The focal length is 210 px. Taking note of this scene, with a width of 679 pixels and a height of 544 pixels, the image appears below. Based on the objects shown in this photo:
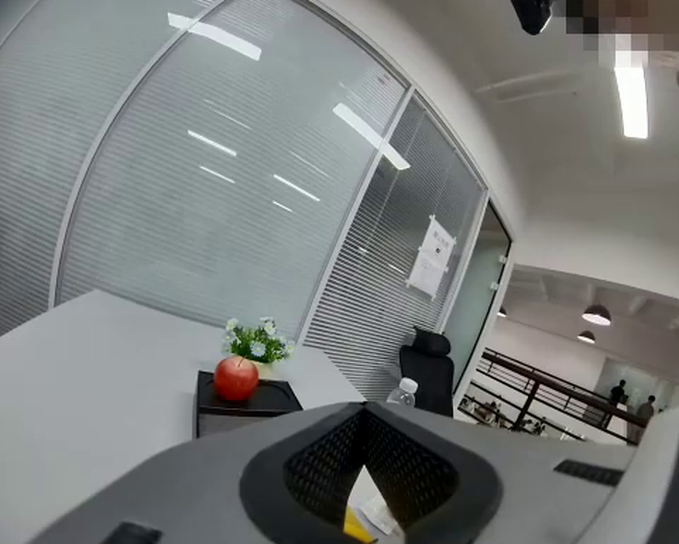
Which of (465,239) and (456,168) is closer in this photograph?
(456,168)

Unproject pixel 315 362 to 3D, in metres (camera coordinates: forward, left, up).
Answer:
(0.859, 0.108, -0.384)

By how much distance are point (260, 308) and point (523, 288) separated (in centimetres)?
568.6

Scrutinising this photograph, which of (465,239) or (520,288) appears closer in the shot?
(465,239)

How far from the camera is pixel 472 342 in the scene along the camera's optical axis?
6.695ft

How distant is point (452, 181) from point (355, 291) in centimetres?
112.6

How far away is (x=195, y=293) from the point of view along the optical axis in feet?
2.57

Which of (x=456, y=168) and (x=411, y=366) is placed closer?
(x=411, y=366)

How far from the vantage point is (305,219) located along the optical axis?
95.9 centimetres

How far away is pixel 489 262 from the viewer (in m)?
2.02

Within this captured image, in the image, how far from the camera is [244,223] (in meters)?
0.84

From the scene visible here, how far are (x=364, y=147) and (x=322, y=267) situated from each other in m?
0.67

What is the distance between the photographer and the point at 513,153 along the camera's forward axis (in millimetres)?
1841

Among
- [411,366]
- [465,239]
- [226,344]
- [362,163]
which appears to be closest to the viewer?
[226,344]

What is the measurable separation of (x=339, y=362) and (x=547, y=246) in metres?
2.65

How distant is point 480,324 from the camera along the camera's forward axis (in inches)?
81.03

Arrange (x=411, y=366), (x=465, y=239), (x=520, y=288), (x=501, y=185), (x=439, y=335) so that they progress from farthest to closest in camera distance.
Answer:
(x=520, y=288)
(x=501, y=185)
(x=465, y=239)
(x=439, y=335)
(x=411, y=366)

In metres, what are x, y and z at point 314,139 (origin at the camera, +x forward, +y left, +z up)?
(0.916, 0.126, 0.613)

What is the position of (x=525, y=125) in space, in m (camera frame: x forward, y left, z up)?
(1.749, -2.151, 1.854)

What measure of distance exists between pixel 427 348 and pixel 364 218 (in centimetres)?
89.3

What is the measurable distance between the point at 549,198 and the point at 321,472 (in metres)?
3.50

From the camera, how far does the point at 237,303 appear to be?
2.851 ft

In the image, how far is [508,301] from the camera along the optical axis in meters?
4.34
